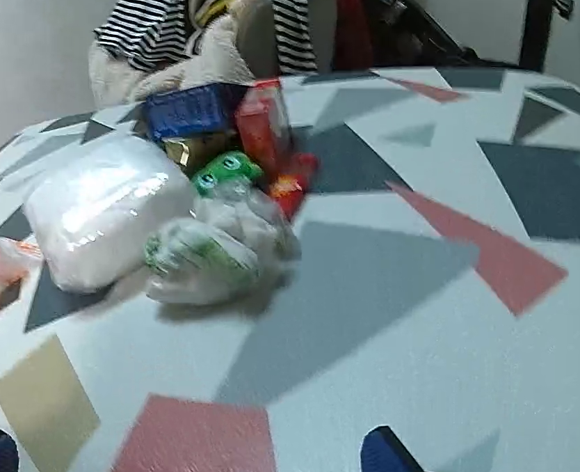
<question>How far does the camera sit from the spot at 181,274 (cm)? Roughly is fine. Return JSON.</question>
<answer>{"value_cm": 20}</answer>
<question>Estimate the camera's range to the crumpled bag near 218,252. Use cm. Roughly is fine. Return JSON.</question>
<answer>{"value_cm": 20}</answer>
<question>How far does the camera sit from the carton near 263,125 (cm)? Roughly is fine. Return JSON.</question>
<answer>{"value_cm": 30}</answer>
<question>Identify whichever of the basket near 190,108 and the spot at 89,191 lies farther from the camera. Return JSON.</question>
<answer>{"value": "basket near 190,108"}</answer>
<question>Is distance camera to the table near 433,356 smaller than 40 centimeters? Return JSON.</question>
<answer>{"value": true}</answer>
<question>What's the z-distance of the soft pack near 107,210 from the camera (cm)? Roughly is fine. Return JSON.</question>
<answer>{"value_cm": 23}</answer>
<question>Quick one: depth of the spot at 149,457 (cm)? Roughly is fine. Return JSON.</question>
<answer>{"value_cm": 15}</answer>
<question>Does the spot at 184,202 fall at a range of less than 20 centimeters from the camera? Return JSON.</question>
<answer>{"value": false}</answer>
